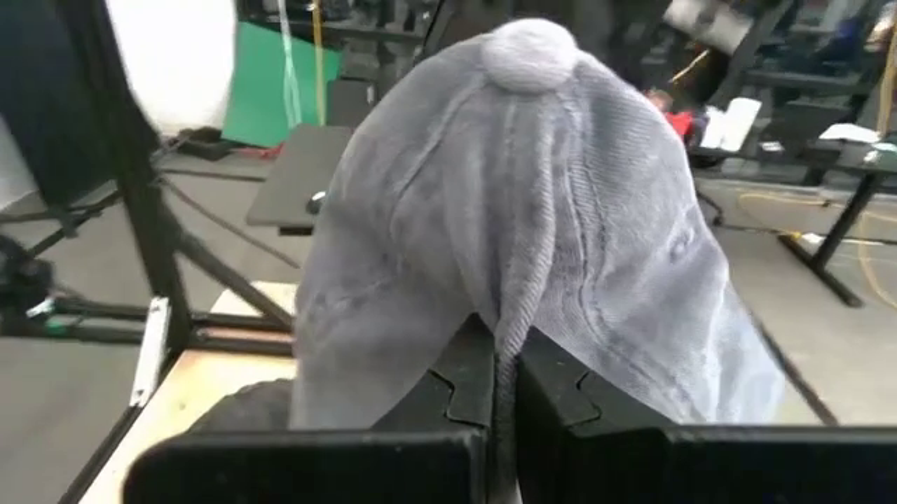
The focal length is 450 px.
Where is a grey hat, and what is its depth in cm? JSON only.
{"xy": [512, 212], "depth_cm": 9.9}
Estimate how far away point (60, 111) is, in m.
2.608
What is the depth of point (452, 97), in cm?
10.8
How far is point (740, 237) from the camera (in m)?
3.180
